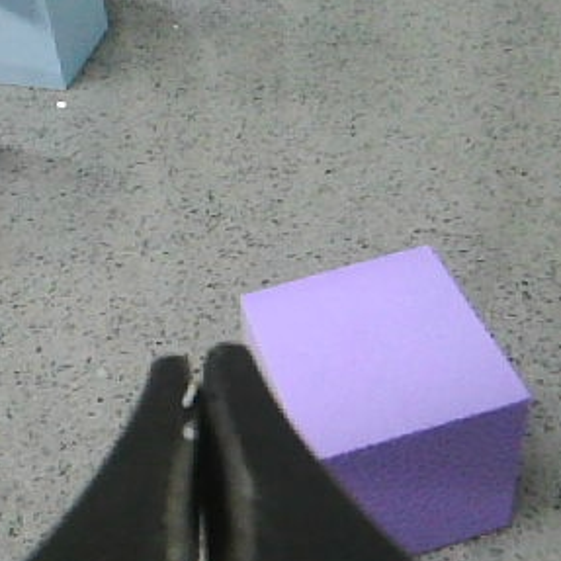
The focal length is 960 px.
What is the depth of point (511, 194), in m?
0.394
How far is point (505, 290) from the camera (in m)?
0.355
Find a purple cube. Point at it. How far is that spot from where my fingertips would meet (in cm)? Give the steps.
Where the fingertips would meet: at (218, 425), depth ≈ 11.7 cm
Purple cube: at (386, 386), depth ≈ 25.4 cm
Forward = object depth − fingertip depth = 25.4 − 11.7 = 13.7 cm
Right of the fingertips ≈ 4.8 cm
Down from the fingertips ≈ 2.7 cm
Straight-line distance = √(forward² + right² + down²) = √(13.7² + 4.8² + 2.7²) = 14.8 cm
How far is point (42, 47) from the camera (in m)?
0.472
